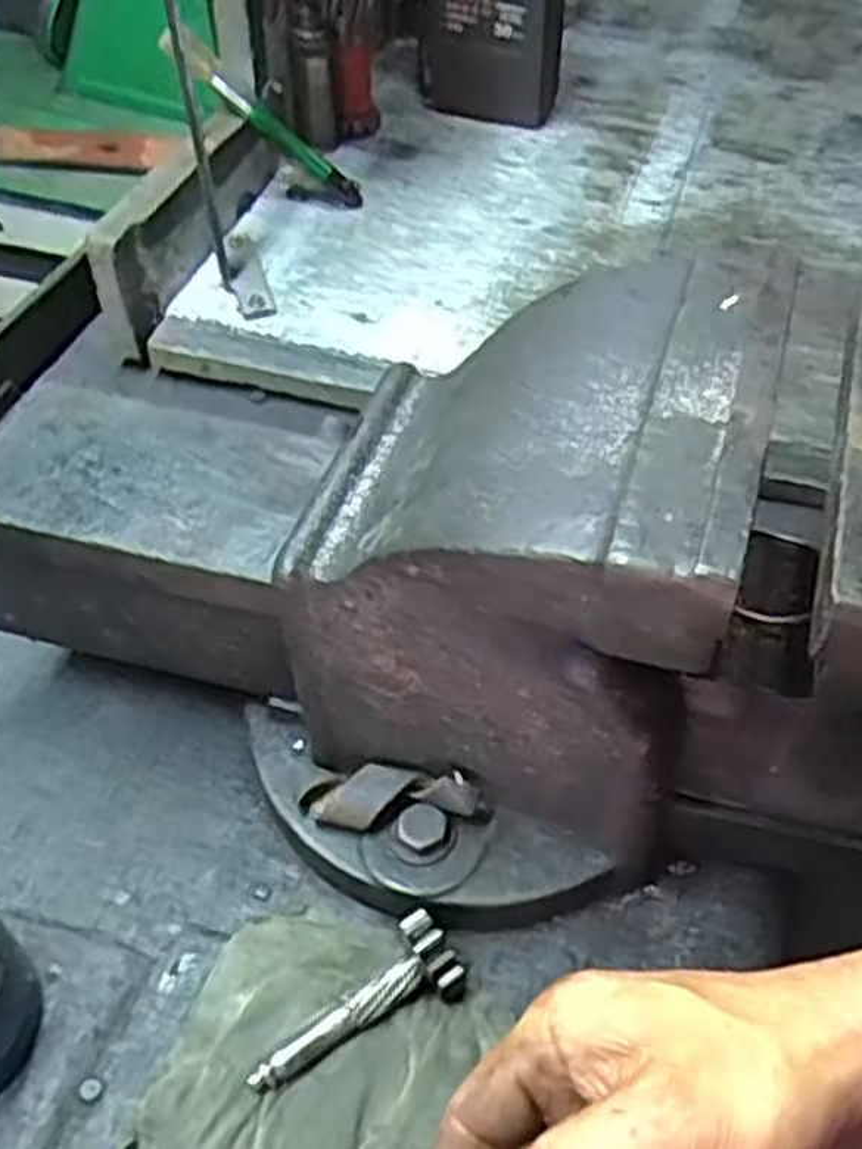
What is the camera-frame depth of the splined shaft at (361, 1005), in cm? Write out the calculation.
Opposite edges: (433, 917), (259, 1094)
Actual size parallel to the image plane ≈ 11.2 cm
Size in pixels = √((433 − 259)² + (1094 − 917)²) = 248 px
Focal length ≈ 1090 px
Depth = focal length × actual size / size in pixels = 1090 × 11.2 / 248 = 49.2 cm
